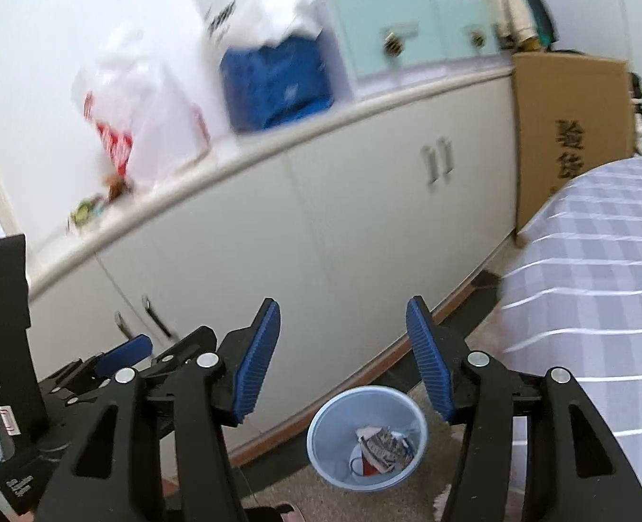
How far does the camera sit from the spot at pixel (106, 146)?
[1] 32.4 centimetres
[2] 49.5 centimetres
[2]
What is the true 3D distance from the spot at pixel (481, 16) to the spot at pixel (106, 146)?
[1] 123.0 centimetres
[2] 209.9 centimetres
[1]
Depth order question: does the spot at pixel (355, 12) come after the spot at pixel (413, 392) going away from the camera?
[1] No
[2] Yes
[1]
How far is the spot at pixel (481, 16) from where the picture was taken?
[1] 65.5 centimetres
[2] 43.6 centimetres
[1]
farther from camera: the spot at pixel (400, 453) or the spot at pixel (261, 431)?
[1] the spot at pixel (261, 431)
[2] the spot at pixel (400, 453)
[1]
